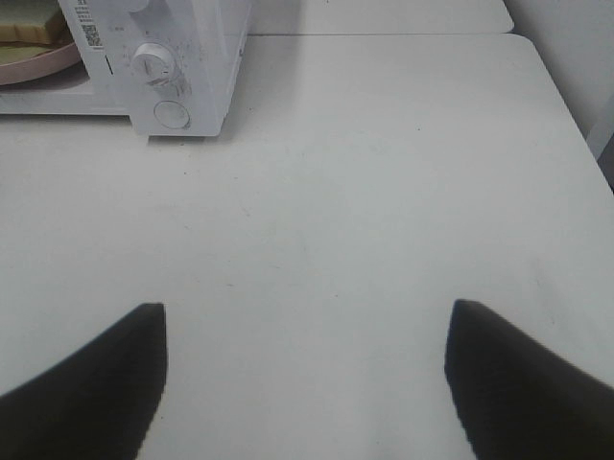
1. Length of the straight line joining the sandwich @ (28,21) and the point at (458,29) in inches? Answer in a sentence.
The distance separating the sandwich @ (28,21) and the point at (458,29) is roughly 21.6 inches.
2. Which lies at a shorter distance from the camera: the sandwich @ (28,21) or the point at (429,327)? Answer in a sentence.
Looking at the sandwich @ (28,21) and the point at (429,327), the camera sits closer to the point at (429,327).
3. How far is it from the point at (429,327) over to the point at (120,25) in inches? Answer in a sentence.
As the crow flies, the point at (429,327) to the point at (120,25) is 14.7 inches.
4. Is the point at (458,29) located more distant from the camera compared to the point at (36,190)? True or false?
True
